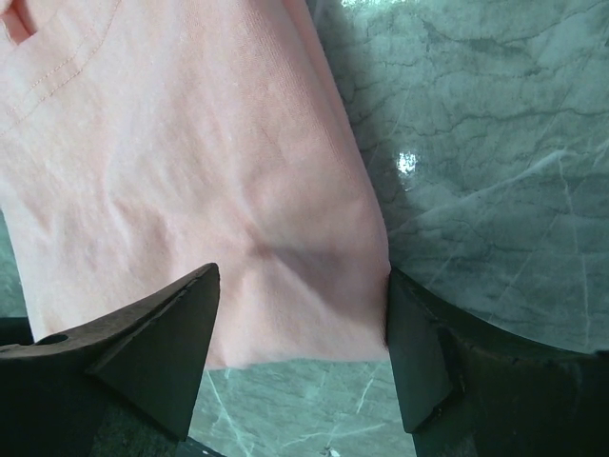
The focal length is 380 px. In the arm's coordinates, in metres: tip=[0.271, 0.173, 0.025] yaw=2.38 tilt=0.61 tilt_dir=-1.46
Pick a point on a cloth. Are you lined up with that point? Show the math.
Cloth: pixel (176, 137)
Going straight down, the gripper lands at: (299, 272)
Gap right in the picture ≈ -0.055 m
Gap up in the picture ≈ 0.049 m
Picture right, in the arm's axes = (cos(yaw), sin(yaw)) = (cos(2.38), sin(2.38)) = (-0.724, 0.690)
Picture up, in the arm's axes = (-sin(yaw), cos(yaw)) = (-0.690, -0.724)
Move = gap right × picture right + gap up × picture up = -0.055 × (-0.724, 0.690) + 0.049 × (-0.690, -0.724) = (0.006, -0.073) m
Goal = tip + move = (0.271, 0.173) + (0.006, -0.073) = (0.277, 0.100) m
Distance to move = √(0.006² + (-0.073)²) = 0.073 m
Lined up (within 0.02 m)? 0.073 ≥ 0.02, so no
